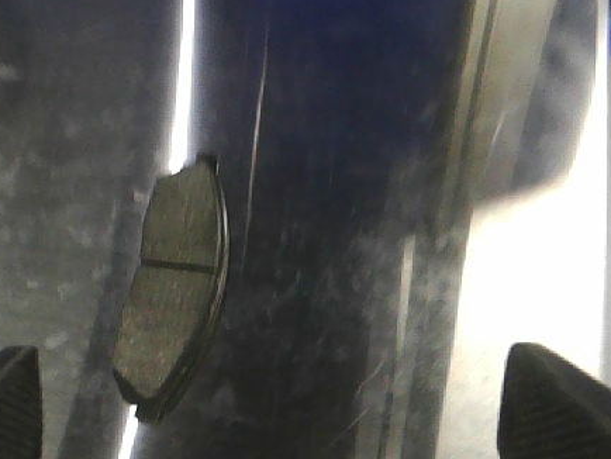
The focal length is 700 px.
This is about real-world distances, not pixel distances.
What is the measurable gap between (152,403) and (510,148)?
185 millimetres

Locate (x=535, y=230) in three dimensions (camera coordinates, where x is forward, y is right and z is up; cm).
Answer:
(29.3, 9.5, 0.0)

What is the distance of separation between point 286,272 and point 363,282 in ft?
0.107

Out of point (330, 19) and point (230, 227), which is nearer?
point (230, 227)

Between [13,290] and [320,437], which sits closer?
[320,437]

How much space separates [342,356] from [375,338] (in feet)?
0.049

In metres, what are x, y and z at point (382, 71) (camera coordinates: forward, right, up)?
(0.323, 0.035, 0.073)

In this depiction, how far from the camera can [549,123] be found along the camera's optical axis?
0.309 m

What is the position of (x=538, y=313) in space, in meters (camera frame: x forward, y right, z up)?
(0.282, 0.092, -0.033)

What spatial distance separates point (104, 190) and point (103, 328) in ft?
0.208

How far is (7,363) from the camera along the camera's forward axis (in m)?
0.104

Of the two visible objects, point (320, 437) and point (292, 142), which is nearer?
point (320, 437)

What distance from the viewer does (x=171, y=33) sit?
33.7 cm

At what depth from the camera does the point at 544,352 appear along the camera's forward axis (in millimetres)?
114

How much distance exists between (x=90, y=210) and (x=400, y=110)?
5.78 inches

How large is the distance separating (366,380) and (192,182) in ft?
0.365

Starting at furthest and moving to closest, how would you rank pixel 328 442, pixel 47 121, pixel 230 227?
pixel 47 121, pixel 230 227, pixel 328 442

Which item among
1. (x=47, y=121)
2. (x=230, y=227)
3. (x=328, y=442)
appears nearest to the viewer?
(x=328, y=442)

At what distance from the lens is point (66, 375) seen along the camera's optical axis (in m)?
0.286

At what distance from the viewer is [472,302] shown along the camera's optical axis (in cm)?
28.5

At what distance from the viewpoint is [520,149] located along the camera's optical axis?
1.003 ft

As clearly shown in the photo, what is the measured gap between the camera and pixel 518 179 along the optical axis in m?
0.301

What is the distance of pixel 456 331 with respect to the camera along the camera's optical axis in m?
0.282
